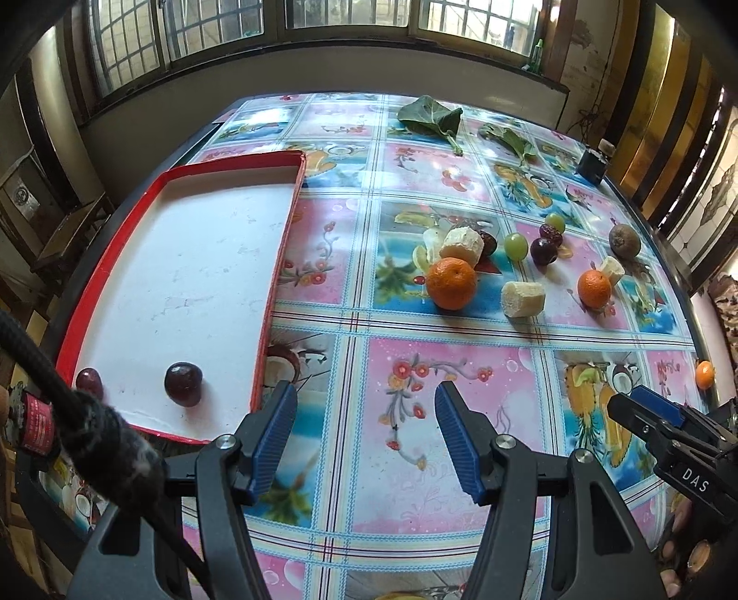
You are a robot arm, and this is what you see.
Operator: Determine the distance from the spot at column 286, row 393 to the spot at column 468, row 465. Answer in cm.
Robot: 7.1 centimeters
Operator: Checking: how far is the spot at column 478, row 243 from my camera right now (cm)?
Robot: 20.8 centimeters
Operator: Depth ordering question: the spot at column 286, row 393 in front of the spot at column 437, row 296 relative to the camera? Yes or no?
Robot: yes
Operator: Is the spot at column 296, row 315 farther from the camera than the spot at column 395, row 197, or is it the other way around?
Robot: the spot at column 395, row 197
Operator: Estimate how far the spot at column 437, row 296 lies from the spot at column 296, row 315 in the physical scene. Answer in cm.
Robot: 9.9 centimeters
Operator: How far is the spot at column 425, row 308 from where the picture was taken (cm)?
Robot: 20.5 centimeters
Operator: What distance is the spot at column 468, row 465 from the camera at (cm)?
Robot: 7.1 centimeters
